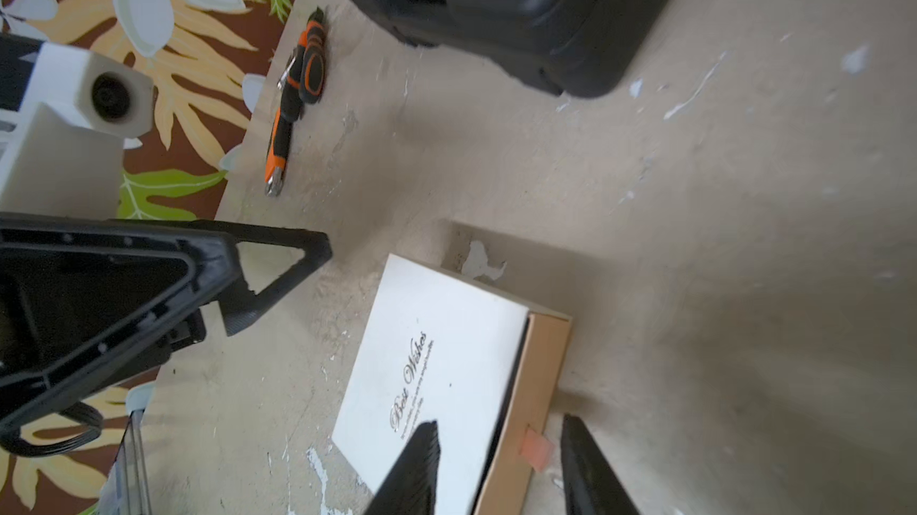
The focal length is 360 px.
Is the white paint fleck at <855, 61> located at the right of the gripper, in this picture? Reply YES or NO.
YES
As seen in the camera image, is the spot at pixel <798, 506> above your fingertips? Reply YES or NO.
NO
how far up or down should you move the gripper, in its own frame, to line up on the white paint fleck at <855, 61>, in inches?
up by 3.3 in
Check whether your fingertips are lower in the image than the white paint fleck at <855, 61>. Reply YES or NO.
YES
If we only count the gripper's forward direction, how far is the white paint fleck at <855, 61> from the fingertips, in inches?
about 2.6 in
